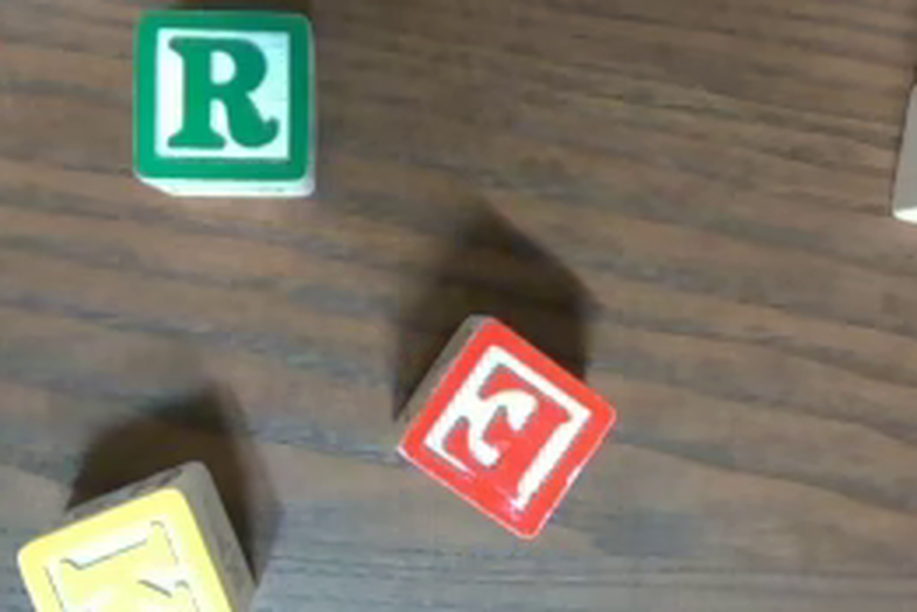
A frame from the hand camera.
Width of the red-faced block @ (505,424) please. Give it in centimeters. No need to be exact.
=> Approx. 3cm
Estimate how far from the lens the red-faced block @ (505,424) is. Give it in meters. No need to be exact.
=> Approx. 0.20m
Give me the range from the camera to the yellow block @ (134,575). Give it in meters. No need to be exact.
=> Approx. 0.20m
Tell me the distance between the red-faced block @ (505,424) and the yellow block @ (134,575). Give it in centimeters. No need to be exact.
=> Approx. 7cm
